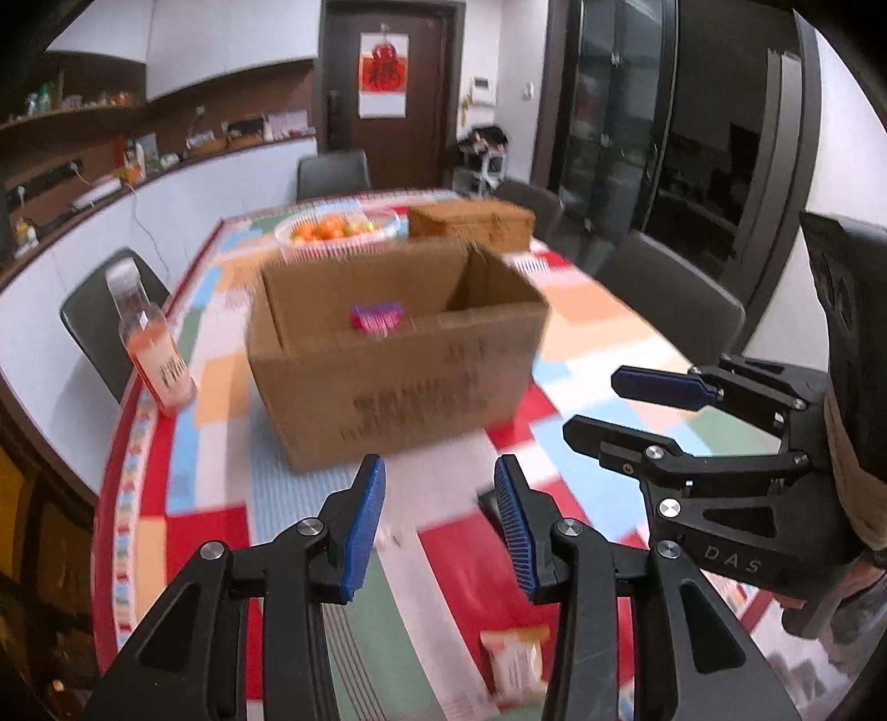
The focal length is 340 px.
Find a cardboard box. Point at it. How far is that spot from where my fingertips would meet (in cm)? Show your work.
Where the fingertips would meet: pixel (439, 466), depth ≈ 13.1 cm
Cardboard box: pixel (343, 394), depth ≈ 24.4 cm
Ahead = object depth − fingertip depth = 24.4 − 13.1 = 11.3 cm
Right of the fingertips ≈ -7.0 cm
Down from the fingertips ≈ -2.3 cm
Total distance = √(ahead² + right² + down²) = √(11.3² + (-7.0)² + (-2.3)²) = 13.5 cm
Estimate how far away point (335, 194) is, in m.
1.492
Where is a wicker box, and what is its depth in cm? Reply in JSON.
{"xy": [503, 226], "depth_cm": 66.1}
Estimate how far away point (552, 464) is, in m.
0.328
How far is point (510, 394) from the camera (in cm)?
31.9
